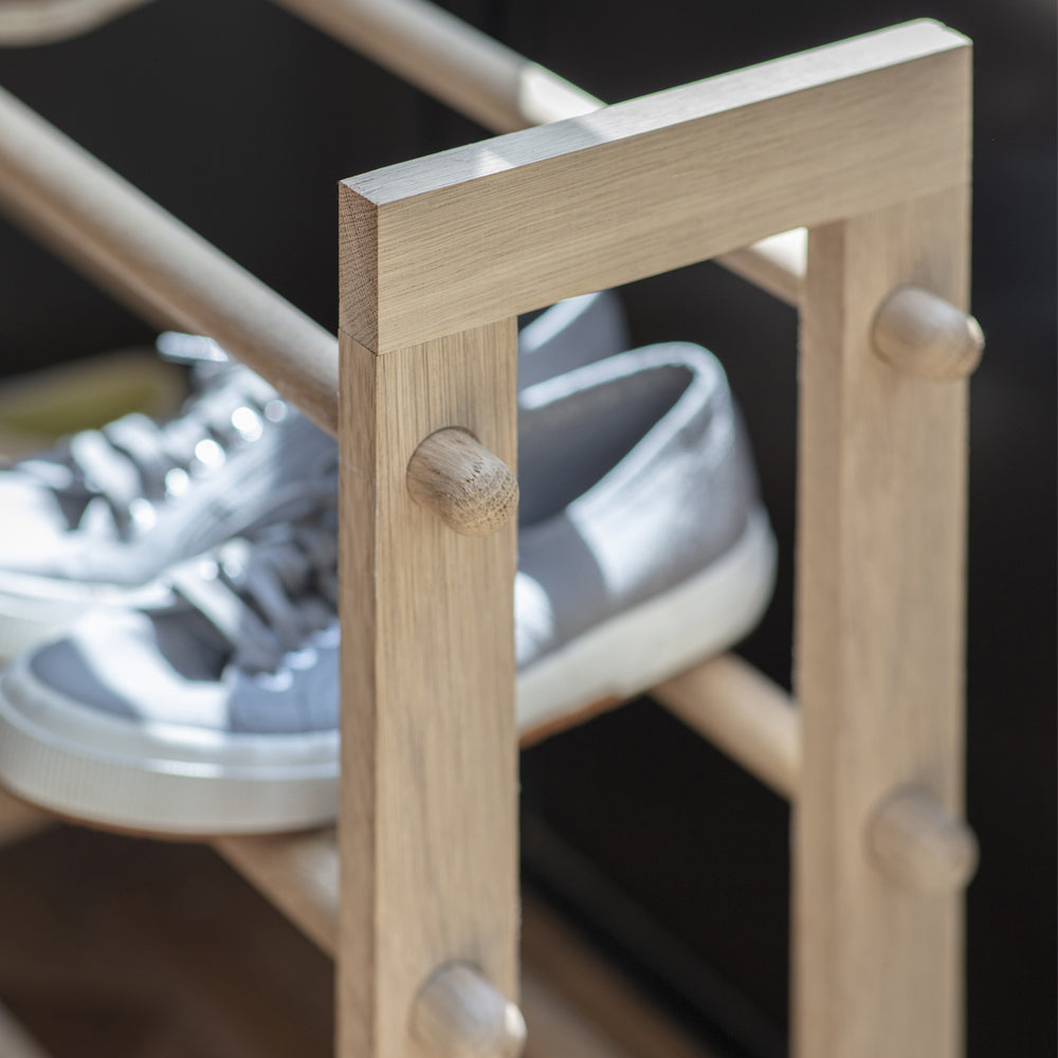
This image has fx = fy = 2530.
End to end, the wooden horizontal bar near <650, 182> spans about 0.17 metres.
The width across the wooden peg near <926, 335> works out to 0.02 metres.
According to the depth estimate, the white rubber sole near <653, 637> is 0.82 metres from the camera.
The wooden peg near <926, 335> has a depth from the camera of 0.71 metres.
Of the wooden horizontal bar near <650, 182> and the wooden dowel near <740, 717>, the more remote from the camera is the wooden dowel.
